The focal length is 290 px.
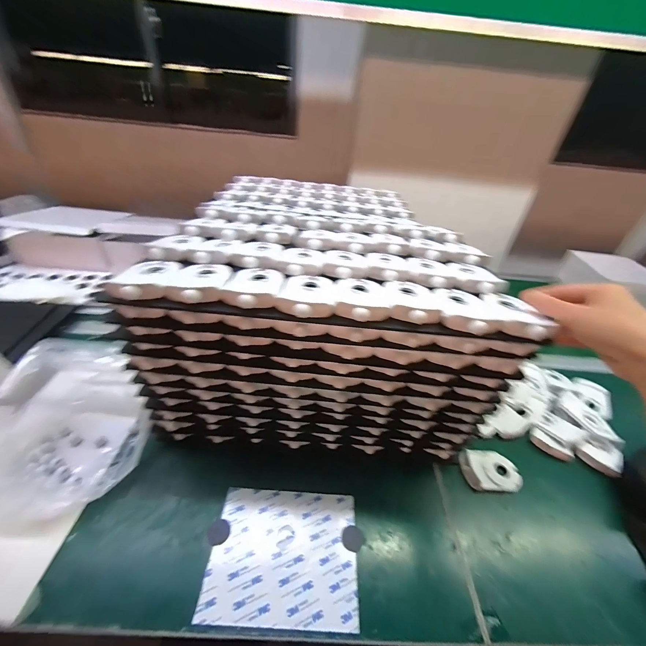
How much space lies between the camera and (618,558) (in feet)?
1.287

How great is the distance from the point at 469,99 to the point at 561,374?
4.092 ft

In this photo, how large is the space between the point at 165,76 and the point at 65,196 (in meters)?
0.885

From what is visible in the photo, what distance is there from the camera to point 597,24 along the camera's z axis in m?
1.167

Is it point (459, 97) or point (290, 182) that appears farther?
point (459, 97)

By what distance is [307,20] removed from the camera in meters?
1.287

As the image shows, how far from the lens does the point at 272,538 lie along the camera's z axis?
376 mm

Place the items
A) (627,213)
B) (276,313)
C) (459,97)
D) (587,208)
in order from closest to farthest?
(276,313) → (627,213) → (587,208) → (459,97)

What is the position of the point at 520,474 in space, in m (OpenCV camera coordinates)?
(0.315, 0.240, 0.467)

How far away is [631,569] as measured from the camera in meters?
0.387

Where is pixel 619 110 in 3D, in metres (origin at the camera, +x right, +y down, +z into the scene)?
(1.049, -0.751, 1.039)

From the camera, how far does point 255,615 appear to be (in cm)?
32.0

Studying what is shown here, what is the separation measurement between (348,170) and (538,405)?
1.349 metres

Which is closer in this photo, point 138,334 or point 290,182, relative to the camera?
point 138,334

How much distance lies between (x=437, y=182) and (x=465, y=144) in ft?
0.615

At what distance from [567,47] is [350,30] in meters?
0.839

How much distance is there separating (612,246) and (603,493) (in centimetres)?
105.2

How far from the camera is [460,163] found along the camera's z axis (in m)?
1.412

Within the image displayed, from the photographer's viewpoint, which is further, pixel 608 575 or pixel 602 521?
pixel 602 521

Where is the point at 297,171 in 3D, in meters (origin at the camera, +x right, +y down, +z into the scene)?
(-0.134, -0.786, 1.523)

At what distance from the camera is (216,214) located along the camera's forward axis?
52.3 centimetres

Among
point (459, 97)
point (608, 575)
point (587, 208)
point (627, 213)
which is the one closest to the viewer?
point (608, 575)

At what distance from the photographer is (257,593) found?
0.335 metres
